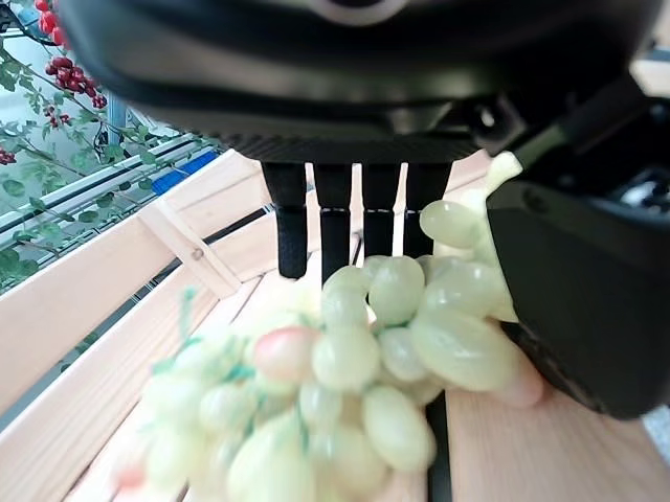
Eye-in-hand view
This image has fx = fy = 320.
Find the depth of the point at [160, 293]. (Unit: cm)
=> ~31.1 cm
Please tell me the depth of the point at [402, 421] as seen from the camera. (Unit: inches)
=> ~3.3 in
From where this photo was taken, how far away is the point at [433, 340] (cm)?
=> ~8.2 cm
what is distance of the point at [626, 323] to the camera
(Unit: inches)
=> ~2.5 in
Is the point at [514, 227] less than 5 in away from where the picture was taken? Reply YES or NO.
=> YES
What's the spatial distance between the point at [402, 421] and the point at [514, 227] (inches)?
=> ~2.2 in
